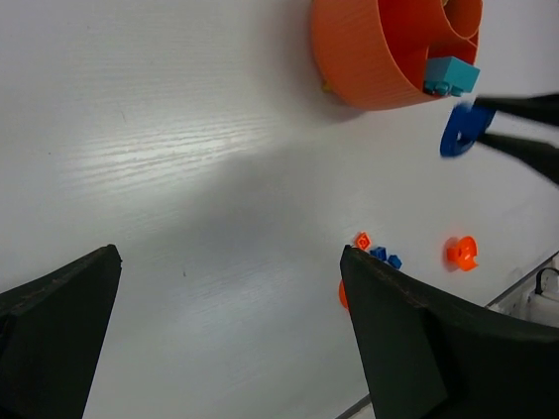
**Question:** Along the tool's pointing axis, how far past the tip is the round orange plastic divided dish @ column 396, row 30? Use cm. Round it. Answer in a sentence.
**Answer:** Looking down the gripper's axis, the fingertips are behind the round orange plastic divided dish @ column 396, row 30 by 24 centimetres.

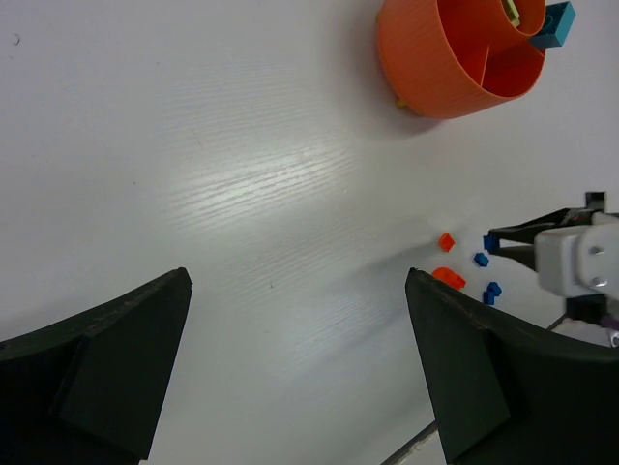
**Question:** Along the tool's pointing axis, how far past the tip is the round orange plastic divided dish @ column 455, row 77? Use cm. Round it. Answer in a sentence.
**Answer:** Looking down the gripper's axis, the fingertips are behind the round orange plastic divided dish @ column 455, row 77 by 22 centimetres.

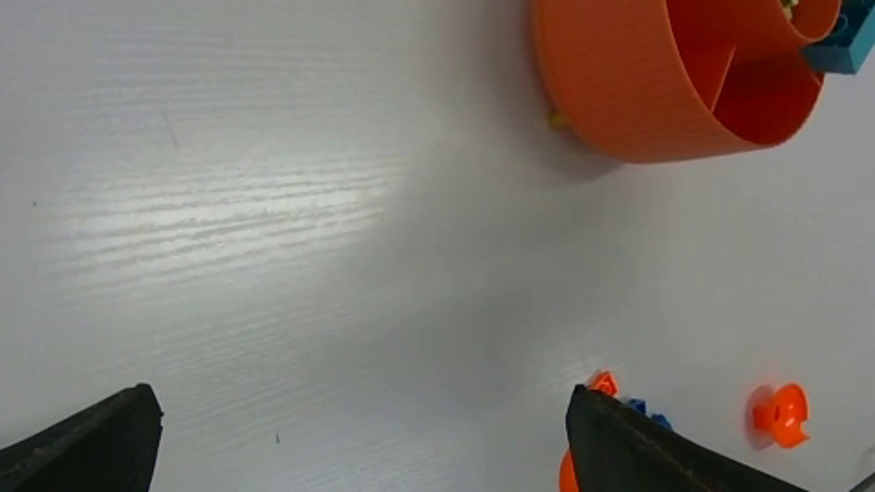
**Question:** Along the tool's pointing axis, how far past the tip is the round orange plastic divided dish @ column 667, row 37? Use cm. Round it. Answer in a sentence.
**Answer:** Looking down the gripper's axis, the fingertips are behind the round orange plastic divided dish @ column 667, row 37 by 20 centimetres.

